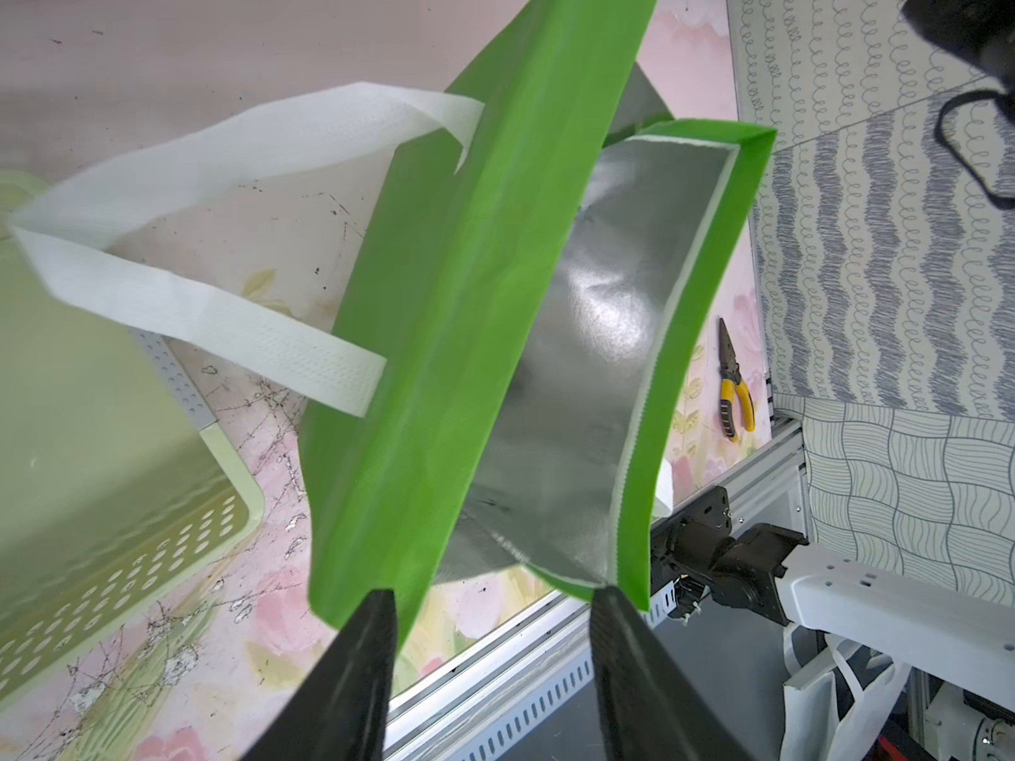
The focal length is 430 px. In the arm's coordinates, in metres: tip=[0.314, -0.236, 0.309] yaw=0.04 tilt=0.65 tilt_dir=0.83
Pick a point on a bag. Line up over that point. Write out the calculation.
Bag: pixel (473, 231)
Where the gripper would land: (444, 557)
Offset right in the picture: about 0.012 m
Offset up in the picture: about 0.089 m
Picture right, in the arm's axes = (cos(yaw), sin(yaw)) = (cos(0.04), sin(0.04)) = (0.999, 0.040)
Picture up, in the arm's axes = (-sin(yaw), cos(yaw)) = (-0.040, 0.999)
Move = offset right * picture right + offset up * picture up = 0.012 * (0.999, 0.040) + 0.089 * (-0.040, 0.999) = (0.008, 0.089) m
New position = tip + move = (0.314, -0.236) + (0.008, 0.089) = (0.322, -0.147) m
Length of the move = sqrt(0.008^2 + 0.089^2) = 0.089 m
Lined up already (within 0.02 m)? 0.089 >= 0.02, so no
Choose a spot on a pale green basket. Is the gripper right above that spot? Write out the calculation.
Pale green basket: pixel (76, 487)
Where the gripper would land: (444, 557)
Offset right in the picture: about -0.158 m
Offset up in the picture: about -0.024 m (measured in the arm's xy plane; from this camera angle, the point appears above the landing spot)
Picture right, in the arm's axes = (cos(yaw), sin(yaw)) = (cos(0.04), sin(0.04)) = (0.999, 0.040)
Picture up, in the arm's axes = (-sin(yaw), cos(yaw)) = (-0.040, 0.999)
Move = offset right * picture right + offset up * picture up = -0.158 * (0.999, 0.040) + (-0.024) * (-0.040, 0.999) = (-0.157, -0.030) m
New position = tip + move = (0.314, -0.236) + (-0.157, -0.030) = (0.157, -0.266) m
Length of the move = sqrt((-0.157)^2 + (-0.030)^2) = 0.160 m
Lined up (within 0.02 m)? 0.160 >= 0.02, so no
